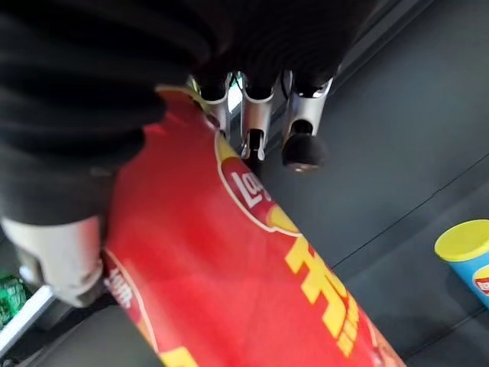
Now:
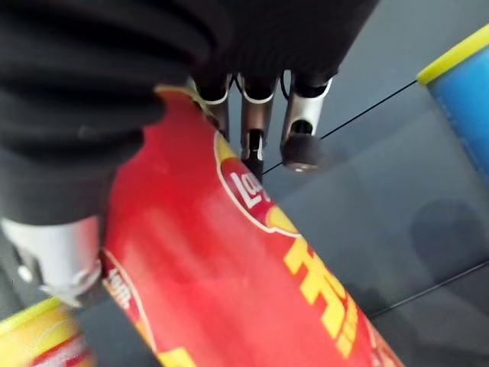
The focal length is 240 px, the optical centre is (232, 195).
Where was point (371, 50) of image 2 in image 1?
[412, 170]
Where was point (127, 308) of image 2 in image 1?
on the gripper
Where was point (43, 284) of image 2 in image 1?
on the gripper
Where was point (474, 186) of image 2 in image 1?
out of view
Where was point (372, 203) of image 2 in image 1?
[429, 269]
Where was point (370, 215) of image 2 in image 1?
[429, 277]
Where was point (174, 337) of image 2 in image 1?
moved
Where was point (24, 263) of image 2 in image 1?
on the gripper
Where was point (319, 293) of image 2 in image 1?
on the gripper
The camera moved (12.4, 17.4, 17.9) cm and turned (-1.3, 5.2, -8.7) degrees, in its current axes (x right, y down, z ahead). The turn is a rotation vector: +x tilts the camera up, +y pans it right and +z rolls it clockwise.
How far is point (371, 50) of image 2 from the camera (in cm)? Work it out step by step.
In image 1: (412, 170)
Lens distortion: small
Corrected for the turn = (412, 170) rotated by (1.3, -5.2, 8.7) degrees = (382, 191)
Shift in y = 191 − 50 = 141 px
Pixels from centre = 191 − 195 = -4 px
Depth = (focal length × move down − pixels from centre × move ahead) / shift = (240 × 17.4 − (-4) × 17.9) / 141 = (4176 − (-71.6)) / 141 = 4247.6 / 141 = 30.1 cm
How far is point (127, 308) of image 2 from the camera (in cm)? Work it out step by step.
In image 1: it moves with the camera, so can't triangulate
Estimated depth ≈ 7.9 cm
